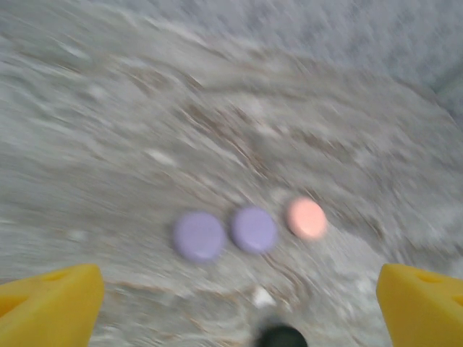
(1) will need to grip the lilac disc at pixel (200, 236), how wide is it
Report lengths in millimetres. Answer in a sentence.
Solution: Measured across, the lilac disc at pixel (200, 236) comes to 49 mm.
